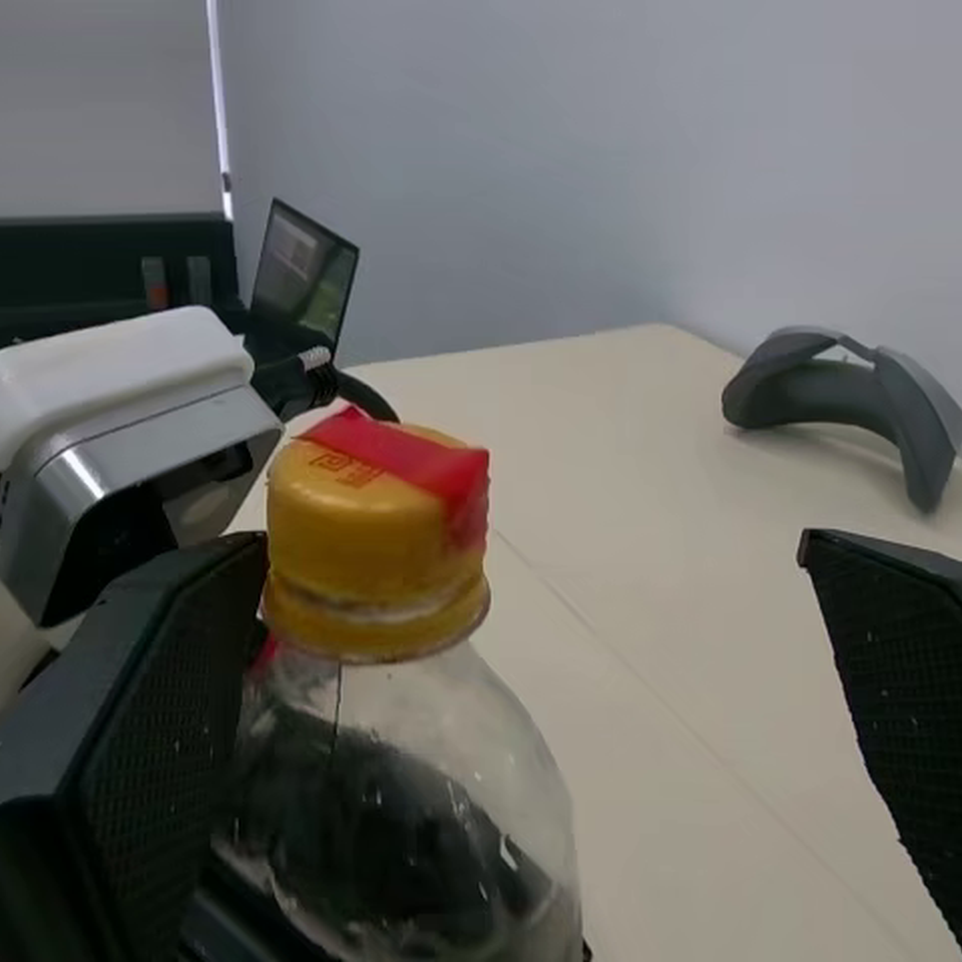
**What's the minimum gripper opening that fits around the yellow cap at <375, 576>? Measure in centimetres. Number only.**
2.6

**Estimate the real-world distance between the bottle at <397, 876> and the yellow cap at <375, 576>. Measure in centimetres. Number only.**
4.9

